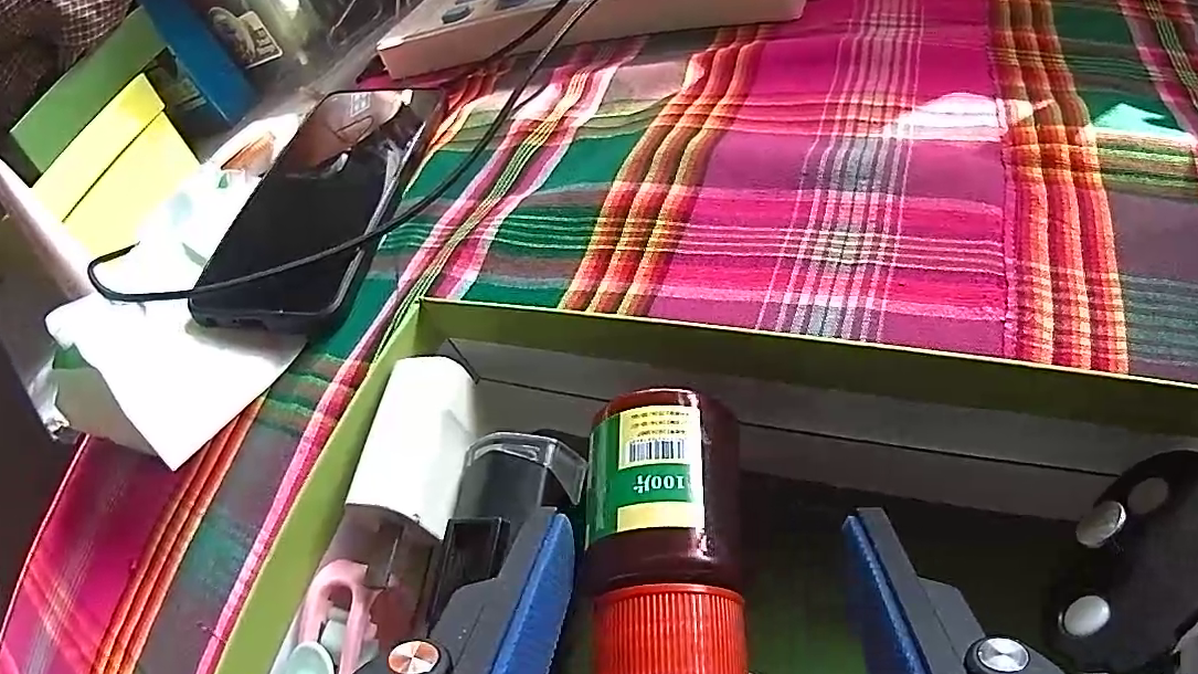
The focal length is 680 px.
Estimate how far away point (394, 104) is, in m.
0.301
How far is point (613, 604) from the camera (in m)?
0.111
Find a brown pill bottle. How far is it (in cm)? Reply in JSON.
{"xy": [664, 449], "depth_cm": 12.5}
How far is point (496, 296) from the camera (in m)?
0.210
